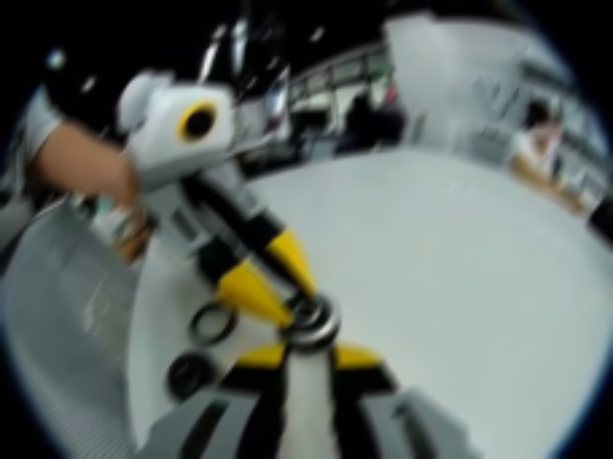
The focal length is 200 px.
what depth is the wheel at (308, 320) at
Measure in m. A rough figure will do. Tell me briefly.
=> The wheel at (308, 320) has a depth from the camera of 0.12m.
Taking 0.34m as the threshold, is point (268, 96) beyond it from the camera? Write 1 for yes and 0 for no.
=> 1
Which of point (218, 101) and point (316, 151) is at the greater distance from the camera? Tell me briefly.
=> From the camera's viewpoint, the farther of point (218, 101) and point (316, 151) is point (316, 151).
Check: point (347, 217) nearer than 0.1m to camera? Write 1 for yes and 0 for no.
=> 0
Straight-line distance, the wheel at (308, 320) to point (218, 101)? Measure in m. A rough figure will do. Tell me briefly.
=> Measured in 3D, the distance from the wheel at (308, 320) to point (218, 101) is 0.15m.
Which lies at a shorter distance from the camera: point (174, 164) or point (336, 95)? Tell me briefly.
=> Measured from the camera, the closer of point (174, 164) and point (336, 95) is point (174, 164).
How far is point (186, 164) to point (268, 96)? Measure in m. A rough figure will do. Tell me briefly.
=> In the real scene, point (186, 164) and point (268, 96) are separated by 0.82m, point to point.
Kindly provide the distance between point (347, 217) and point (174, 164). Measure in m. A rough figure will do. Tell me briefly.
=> In the real scene, point (347, 217) and point (174, 164) are separated by 0.23m, point to point.
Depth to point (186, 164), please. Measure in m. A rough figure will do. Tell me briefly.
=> Looking through the camera, point (186, 164) is about 0.11m away.
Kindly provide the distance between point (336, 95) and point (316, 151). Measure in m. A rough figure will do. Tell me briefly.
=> The distance from point (336, 95) to point (316, 151) is 2.17m.
